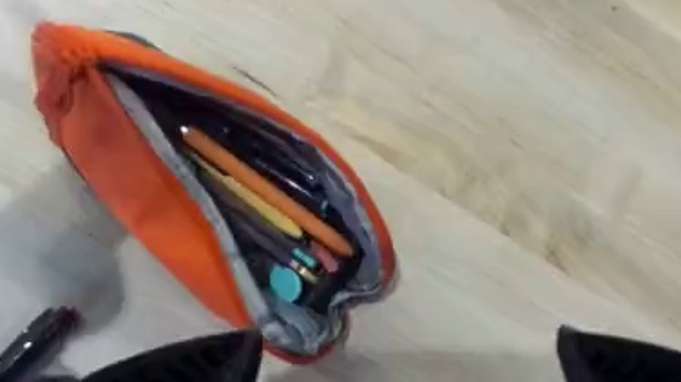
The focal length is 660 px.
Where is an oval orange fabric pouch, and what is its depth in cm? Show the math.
Position in the image: (158, 200)
Opposite edges: (59, 23), (352, 307)
Apparent span = √((352 − 59)² + (307 − 23)²) = 408 px
Actual span ≈ 20.8 cm
Distance = focal length × actual span ÷ apparent span = 660 × 20.8 ÷ 408 = 33.6 cm
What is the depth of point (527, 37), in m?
0.444
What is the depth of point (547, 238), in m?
0.433
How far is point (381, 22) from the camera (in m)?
0.432
